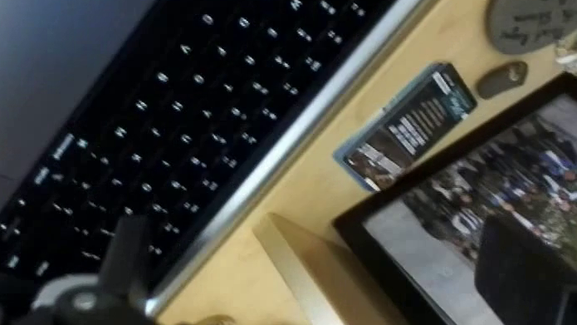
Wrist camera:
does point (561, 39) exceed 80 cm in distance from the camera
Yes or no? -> No
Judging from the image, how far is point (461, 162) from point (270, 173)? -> Approximately 13.2 cm.
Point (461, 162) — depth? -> Its depth is about 42.2 cm.
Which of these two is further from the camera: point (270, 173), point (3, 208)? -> Point (270, 173) is more distant.
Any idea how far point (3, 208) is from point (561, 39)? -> Around 36.1 cm.
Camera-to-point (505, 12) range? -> It's roughly 38.7 cm from the lens.
